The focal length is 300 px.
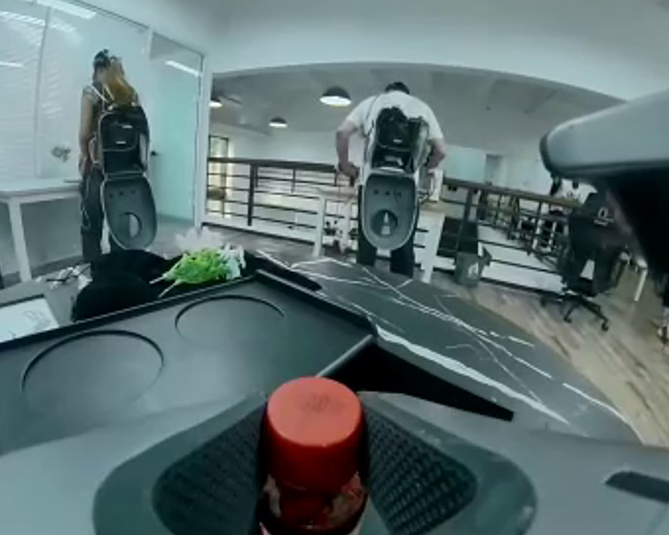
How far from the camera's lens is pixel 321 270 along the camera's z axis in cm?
57.2

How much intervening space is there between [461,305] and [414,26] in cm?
332.1

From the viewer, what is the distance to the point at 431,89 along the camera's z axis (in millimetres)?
3748

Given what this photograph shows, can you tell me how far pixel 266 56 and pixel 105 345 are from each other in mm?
3949

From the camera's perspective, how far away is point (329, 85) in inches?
172.30

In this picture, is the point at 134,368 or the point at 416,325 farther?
the point at 416,325

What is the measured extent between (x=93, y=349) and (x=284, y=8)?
413.4 cm

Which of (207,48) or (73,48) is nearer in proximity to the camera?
(73,48)

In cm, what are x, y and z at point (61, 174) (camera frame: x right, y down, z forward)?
(-235.4, -80.1, 189.1)

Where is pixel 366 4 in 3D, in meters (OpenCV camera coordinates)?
(0.416, -2.838, 2.557)

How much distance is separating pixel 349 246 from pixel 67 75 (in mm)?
3282

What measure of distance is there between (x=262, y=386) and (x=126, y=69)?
347.7cm

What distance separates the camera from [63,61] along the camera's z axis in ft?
5.151

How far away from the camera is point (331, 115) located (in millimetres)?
4473

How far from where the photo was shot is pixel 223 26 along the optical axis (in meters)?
3.063

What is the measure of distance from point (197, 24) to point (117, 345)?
4269 millimetres

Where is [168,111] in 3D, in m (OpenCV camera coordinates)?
(-2.126, -2.032, 3.186)

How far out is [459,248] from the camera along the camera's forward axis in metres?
3.177

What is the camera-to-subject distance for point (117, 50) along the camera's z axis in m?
1.988

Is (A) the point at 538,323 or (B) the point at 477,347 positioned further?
(A) the point at 538,323

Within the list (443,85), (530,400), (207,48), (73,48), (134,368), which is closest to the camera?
(134,368)

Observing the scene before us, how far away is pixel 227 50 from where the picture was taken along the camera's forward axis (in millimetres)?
3150

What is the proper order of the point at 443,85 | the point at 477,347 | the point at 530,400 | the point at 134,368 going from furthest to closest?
the point at 443,85
the point at 477,347
the point at 530,400
the point at 134,368
